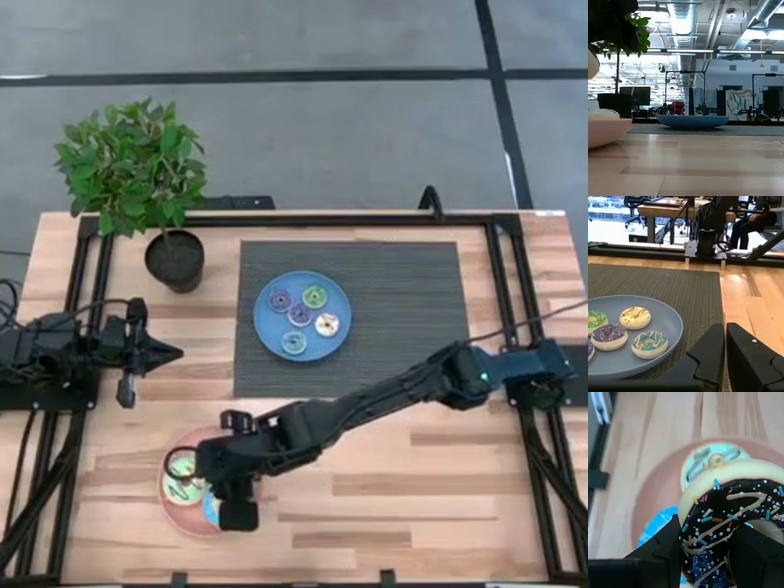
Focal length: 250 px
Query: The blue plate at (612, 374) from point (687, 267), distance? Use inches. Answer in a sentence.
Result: I get 20.1in.
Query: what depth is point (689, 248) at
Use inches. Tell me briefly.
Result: Roughly 33.0in.
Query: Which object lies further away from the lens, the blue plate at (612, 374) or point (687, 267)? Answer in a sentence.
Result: It would be point (687, 267).
